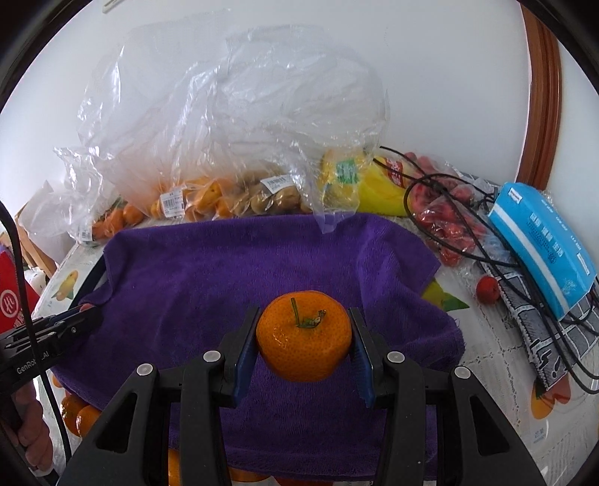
**How far off is the spot at (470, 294) from whoever took this picture?
A. 725mm
B. 360mm
C. 178mm
D. 1463mm**
C

**So how far away from us is the spot at (493, 314) in this picture?
A. 100mm
B. 159mm**
B

**the depth at the spot at (471, 121)?
A. 279mm
B. 553mm**
A

**Could you check if the spot at (233, 429) is closer to the camera than 70mm?
A. No
B. Yes**
A

**What distance is the spot at (263, 446) from the camera at?
A. 106mm
B. 150mm**
A

**Does the spot at (242, 342) or the spot at (181, 138) sit farther from the camera?
A. the spot at (181, 138)
B. the spot at (242, 342)**
A

